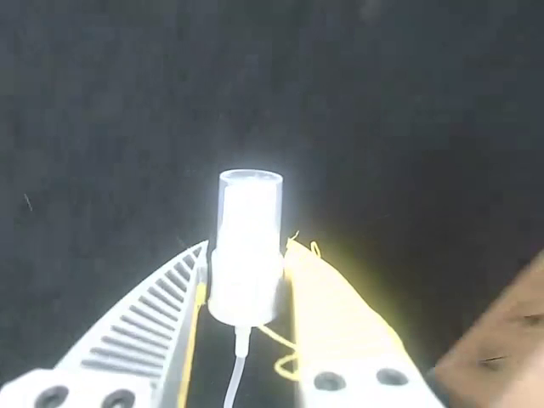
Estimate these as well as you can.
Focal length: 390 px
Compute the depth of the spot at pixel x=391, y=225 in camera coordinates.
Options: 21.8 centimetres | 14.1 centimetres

21.8 centimetres

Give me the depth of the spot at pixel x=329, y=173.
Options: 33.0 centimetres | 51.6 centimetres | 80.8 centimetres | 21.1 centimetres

21.1 centimetres

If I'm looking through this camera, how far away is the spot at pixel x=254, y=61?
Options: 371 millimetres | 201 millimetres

201 millimetres

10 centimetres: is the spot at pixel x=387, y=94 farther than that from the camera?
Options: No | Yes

Yes

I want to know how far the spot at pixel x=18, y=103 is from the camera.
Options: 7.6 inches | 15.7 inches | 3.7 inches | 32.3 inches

7.6 inches

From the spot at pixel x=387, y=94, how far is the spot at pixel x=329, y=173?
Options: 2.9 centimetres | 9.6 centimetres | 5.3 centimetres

5.3 centimetres

